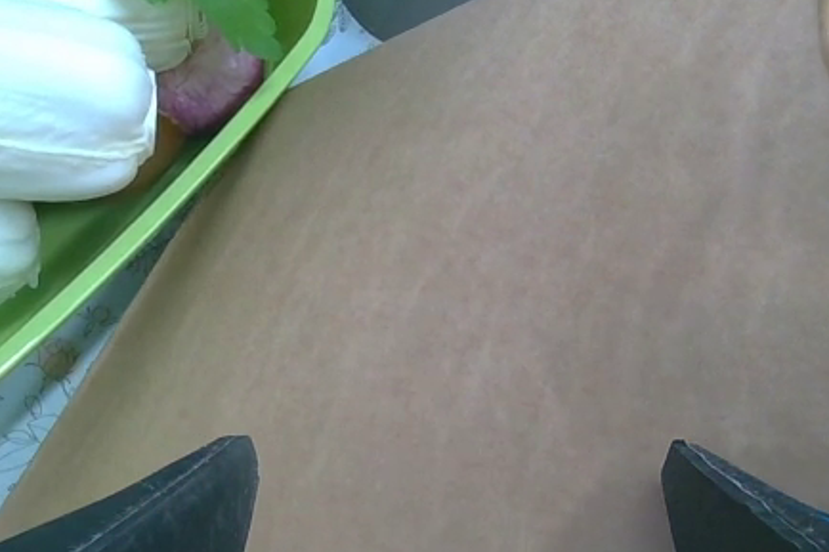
[request] Which way is the bag at <585, 226> from the gripper, left or right? Tell me briefly.
[reply] Confirmed: right.
[request] How far should I advance the hand so its fingertips are level with the bag at <585, 226> (millimeters)? Tell me briefly.
[reply] About 69 millimetres along the axis.
